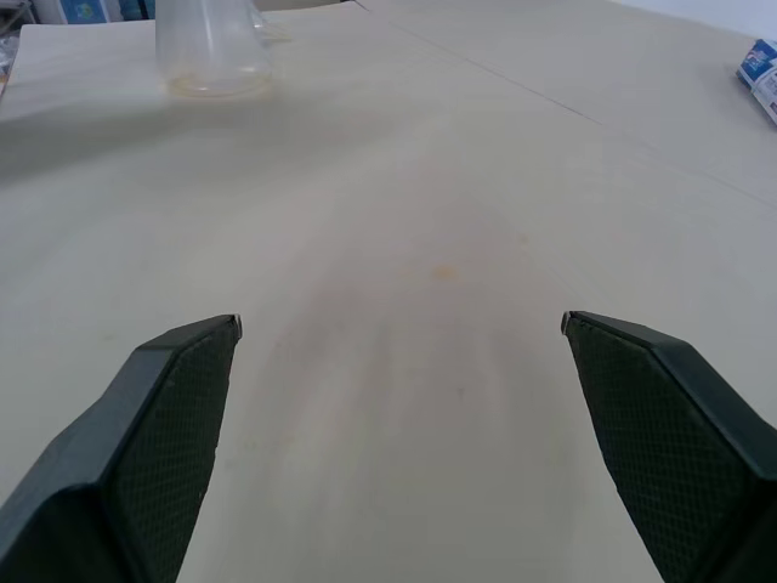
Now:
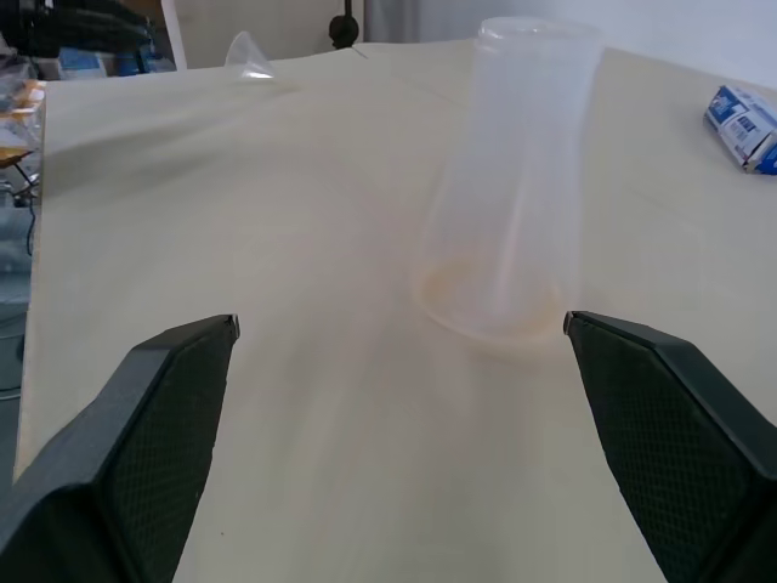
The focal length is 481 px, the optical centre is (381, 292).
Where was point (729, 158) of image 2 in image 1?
[763, 119]
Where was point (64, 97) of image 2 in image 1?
[37, 43]
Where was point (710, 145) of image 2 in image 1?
[742, 105]
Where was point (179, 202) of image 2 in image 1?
[145, 151]
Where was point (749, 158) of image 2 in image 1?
out of view
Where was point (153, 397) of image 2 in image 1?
on the gripper
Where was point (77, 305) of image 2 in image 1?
[13, 257]
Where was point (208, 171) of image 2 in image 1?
[181, 121]
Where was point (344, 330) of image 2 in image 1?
[309, 291]
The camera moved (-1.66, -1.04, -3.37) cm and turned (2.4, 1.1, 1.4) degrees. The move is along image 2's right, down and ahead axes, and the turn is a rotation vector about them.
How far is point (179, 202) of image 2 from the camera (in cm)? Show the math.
Same point in image 1: (145, 151)
Lens distortion: small
Without the rotation = (145, 151) rotated by (-2.4, -1.1, -1.4) degrees = (133, 177)
Disparity in x = 133 - 179 = -46 px
Pixels from centre = 133 - 381 = -248 px
Depth = (focal length · move right - pixels from centre · move ahead) / disparity = (481 · (-1.66) - (-248) · (-3.37)) / (-46) = (-798.46 - 835.76) / (-46) = -1634.22 / (-46) = 35.5 cm
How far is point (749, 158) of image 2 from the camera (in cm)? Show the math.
Same point in image 1: out of view, so can't triangulate
Depth by eye ≈ 40.2 cm
